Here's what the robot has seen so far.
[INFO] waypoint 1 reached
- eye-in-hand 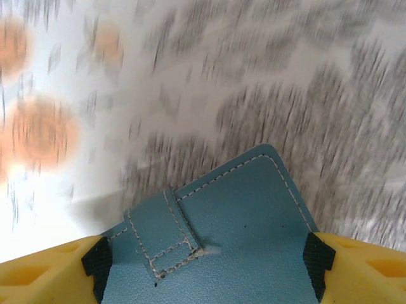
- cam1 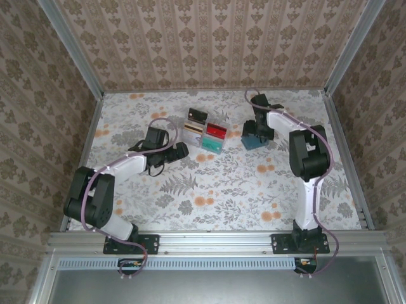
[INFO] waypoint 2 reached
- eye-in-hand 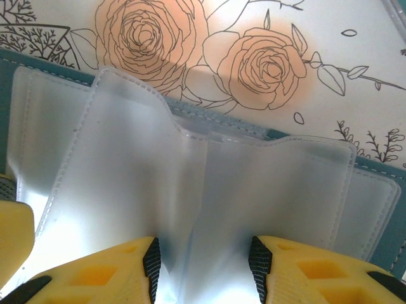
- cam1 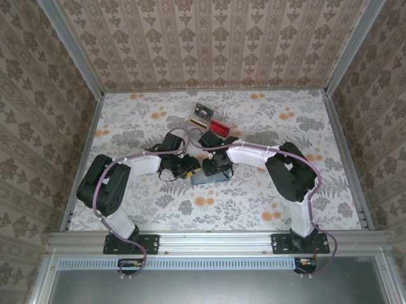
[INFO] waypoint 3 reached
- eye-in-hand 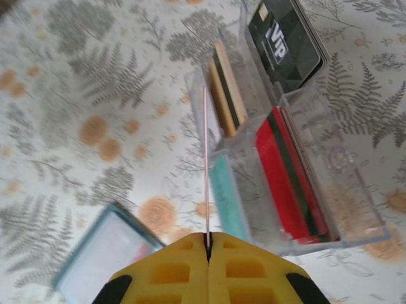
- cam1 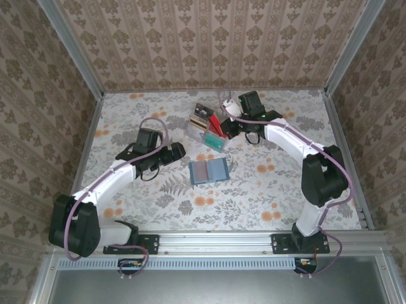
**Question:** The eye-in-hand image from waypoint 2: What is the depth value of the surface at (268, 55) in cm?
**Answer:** 8.1 cm

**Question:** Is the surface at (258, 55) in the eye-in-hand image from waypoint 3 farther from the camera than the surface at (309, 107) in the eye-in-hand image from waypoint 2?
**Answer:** Yes

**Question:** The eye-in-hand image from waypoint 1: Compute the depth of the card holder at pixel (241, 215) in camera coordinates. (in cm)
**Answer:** 9.7 cm

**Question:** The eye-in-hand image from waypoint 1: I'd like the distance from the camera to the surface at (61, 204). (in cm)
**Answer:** 11.5 cm

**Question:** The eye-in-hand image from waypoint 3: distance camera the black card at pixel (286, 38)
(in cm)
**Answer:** 17.1 cm

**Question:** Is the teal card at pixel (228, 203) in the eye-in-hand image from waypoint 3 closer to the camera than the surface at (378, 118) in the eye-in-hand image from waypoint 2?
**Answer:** No

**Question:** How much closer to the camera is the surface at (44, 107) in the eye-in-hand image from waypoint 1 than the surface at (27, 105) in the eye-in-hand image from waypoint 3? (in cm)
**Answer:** 26.1 cm

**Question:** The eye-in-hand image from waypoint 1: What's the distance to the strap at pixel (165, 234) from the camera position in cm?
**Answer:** 9.8 cm

